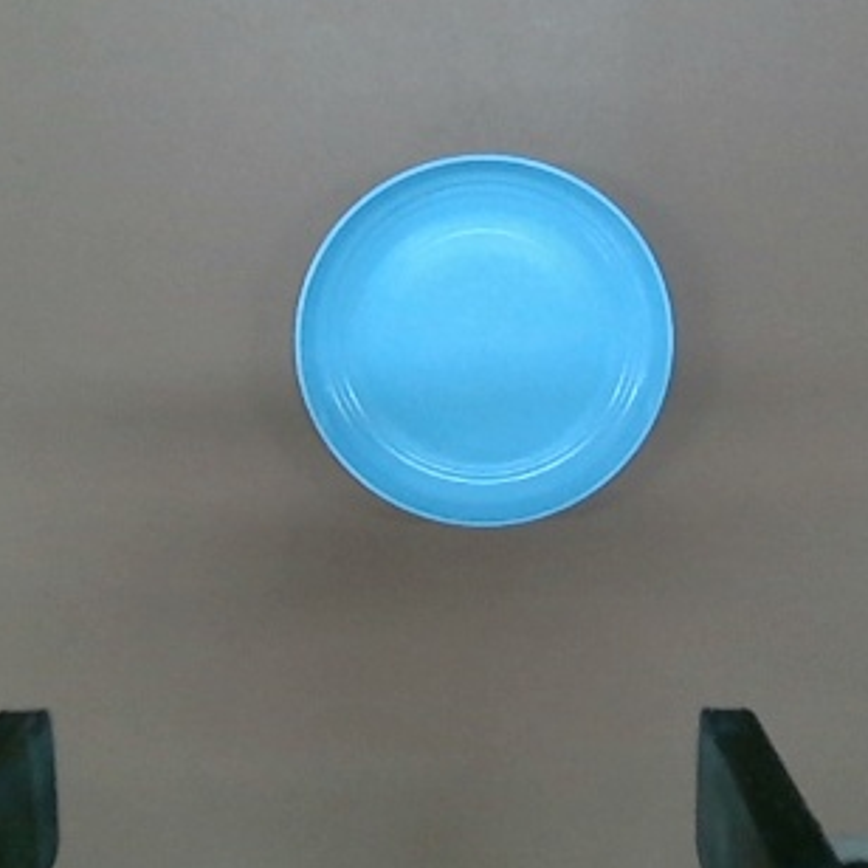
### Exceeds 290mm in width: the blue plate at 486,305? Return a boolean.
false

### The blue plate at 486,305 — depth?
~0.586m

